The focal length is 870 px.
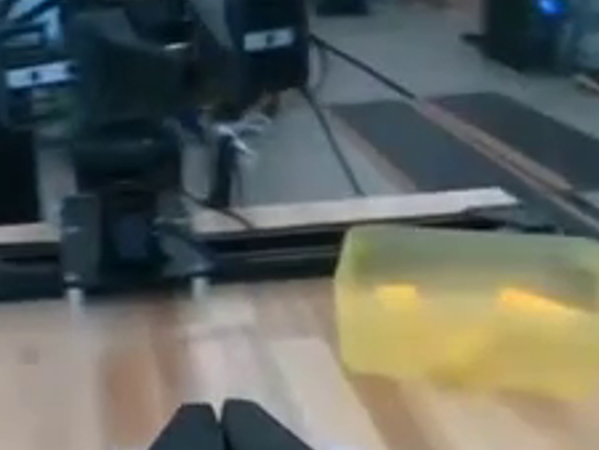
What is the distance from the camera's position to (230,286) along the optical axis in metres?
0.806

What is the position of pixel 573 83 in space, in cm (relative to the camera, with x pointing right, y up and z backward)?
(139.6, 72.7, -497.9)

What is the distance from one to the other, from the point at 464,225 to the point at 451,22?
4.731 m

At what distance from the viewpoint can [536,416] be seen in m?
0.619

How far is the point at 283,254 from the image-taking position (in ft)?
2.756

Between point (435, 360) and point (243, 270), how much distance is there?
0.239 meters

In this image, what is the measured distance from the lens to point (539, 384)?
626 mm

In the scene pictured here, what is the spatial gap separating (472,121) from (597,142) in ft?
1.863

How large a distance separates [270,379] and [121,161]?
0.213 meters

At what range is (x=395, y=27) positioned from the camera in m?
5.636

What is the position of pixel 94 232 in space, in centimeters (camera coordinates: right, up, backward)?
(-18.0, -0.7, -74.1)

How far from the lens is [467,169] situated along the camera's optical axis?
3.562 meters

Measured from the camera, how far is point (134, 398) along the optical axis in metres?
0.613

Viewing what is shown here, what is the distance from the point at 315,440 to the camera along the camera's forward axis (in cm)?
57.5

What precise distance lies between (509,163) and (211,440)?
3.724 meters

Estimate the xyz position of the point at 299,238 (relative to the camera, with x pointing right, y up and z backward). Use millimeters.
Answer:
(-4, -14, -870)

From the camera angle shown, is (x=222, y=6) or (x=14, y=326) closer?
(x=222, y=6)

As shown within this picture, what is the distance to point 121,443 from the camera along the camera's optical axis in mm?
557

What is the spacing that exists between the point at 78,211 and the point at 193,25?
0.847 feet
